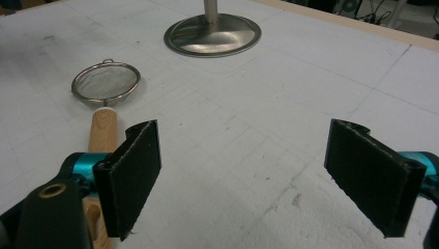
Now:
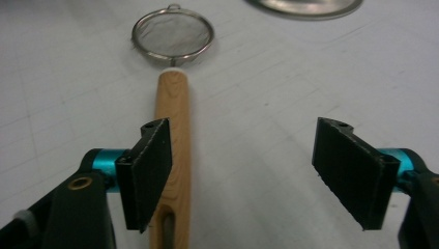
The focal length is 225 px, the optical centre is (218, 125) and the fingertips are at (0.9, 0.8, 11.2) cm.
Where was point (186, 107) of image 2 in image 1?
[116, 135]
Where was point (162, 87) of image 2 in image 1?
[94, 123]
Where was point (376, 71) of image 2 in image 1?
[265, 87]
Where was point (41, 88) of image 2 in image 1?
out of view
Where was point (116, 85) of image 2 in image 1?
[60, 128]
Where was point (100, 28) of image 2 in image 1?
[48, 84]
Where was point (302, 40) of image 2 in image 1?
[212, 72]
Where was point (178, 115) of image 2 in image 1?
[105, 141]
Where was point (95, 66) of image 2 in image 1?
[42, 116]
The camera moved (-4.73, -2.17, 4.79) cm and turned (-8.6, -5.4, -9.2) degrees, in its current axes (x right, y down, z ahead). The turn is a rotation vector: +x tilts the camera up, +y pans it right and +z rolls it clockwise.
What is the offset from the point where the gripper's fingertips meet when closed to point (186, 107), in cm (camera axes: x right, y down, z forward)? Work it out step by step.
Same point in image 1: (116, 135)
Lens distortion: small
Corrected for the turn = (116, 135) rotated by (8.6, 5.4, 9.2) degrees = (142, 87)
Parallax in x = 142 - 186 = -44 px
Pixels from centre = 142 - 218 = -76 px
Depth = (focal length * move right - pixels from centre * move ahead) / parallax = (225 * (-4.73) - (-76) * 4.79) / (-44) = (-1064.25 - (-364.04)) / (-44) = -700.21 / (-44) = 15.9 cm
Right of the camera = (x - centre x) * depth / focal length = (186 - 218) * 15.9 / 225 = -2.3 cm
Down from the camera = (y - centre y) * depth / focal length = (107 - 125) * 15.9 / 225 = -1.3 cm
From the fingertips = (right, down, depth) - fingertips = (-2.3, -1.3, 15.9) - (0.9, 0.8, 11.2) = (-3.2, -2.1, 4.7) cm
Between the fingers? no
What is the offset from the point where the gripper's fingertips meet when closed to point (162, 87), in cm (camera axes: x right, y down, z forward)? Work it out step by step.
Same point in image 1: (94, 123)
Lens distortion: small
Corrected for the turn = (94, 123) rotated by (8.6, 5.4, 9.2) degrees = (123, 72)
Parallax in x = 123 - 162 = -39 px
Pixels from centre = 123 - 218 = -95 px
Depth = (focal length * move right - pixels from centre * move ahead) / parallax = (225 * (-4.73) - (-95) * 4.79) / (-39) = (-1064.25 - (-455.05)) / (-39) = -609.2 / (-39) = 15.6 cm
Right of the camera = (x - centre x) * depth / focal length = (162 - 218) * 15.6 / 225 = -3.9 cm
Down from the camera = (y - centre y) * depth / focal length = (87 - 125) * 15.6 / 225 = -2.6 cm
From the fingertips = (right, down, depth) - fingertips = (-3.9, -2.6, 15.6) - (0.9, 0.8, 11.2) = (-4.8, -3.4, 4.4) cm
Between the fingers? no
